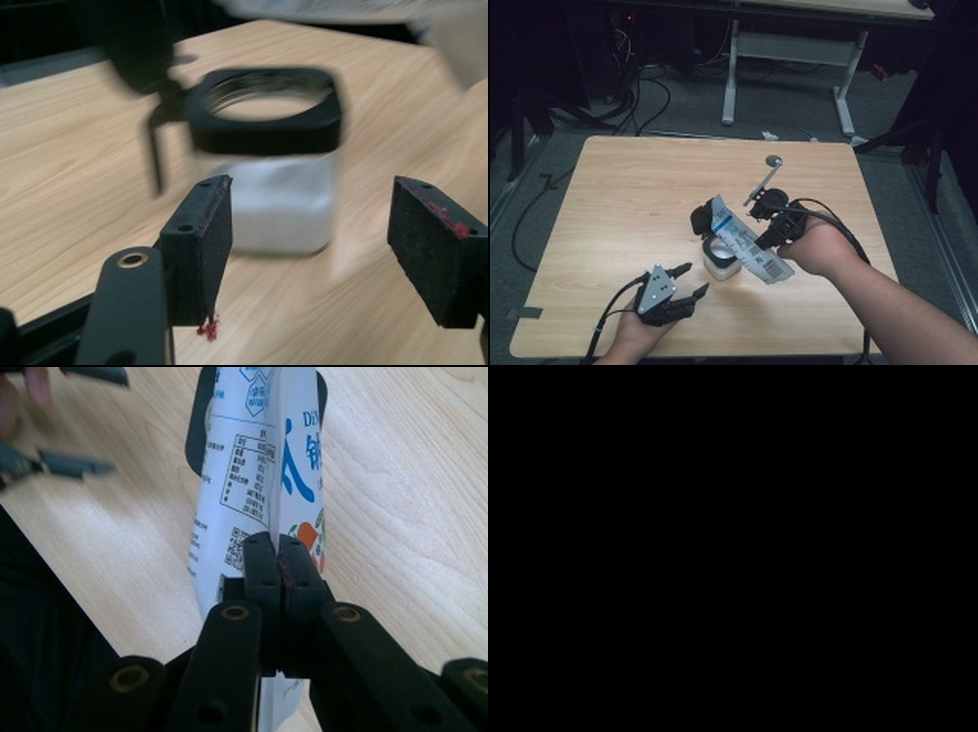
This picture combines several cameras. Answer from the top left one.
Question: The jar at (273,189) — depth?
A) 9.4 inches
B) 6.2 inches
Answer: B)

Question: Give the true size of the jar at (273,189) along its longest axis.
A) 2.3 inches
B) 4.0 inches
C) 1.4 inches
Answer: B)

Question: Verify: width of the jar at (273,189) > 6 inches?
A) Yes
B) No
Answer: B)

